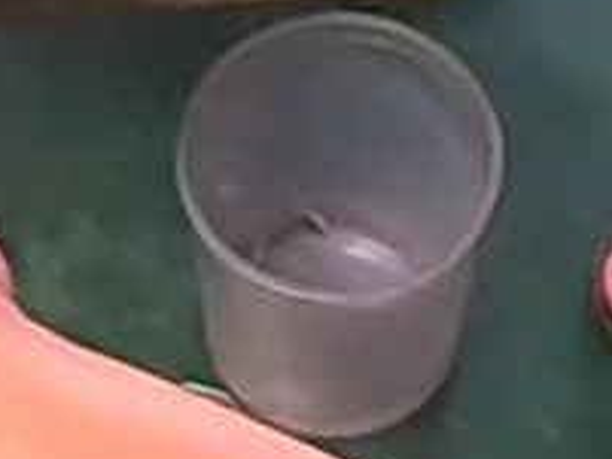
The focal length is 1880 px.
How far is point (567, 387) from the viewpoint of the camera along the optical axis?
72.2 cm

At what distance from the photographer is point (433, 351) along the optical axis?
0.717 metres

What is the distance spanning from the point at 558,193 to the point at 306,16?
0.151 meters

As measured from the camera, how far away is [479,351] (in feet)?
2.371

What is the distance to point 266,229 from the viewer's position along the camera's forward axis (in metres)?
0.754

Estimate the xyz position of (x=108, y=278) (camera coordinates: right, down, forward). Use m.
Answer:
(-0.078, 0.019, 0.741)

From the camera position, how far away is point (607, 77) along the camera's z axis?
0.734 meters

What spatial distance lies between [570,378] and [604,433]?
2.5cm

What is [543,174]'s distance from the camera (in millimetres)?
735

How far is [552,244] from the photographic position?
733 mm

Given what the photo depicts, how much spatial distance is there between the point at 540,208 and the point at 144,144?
6.17 inches

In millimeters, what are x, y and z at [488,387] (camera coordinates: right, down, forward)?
(69, 60, 717)

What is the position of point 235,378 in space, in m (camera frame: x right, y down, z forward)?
(-0.026, 0.056, 0.711)

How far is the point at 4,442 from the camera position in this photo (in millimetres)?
397

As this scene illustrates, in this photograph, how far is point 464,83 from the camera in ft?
2.061
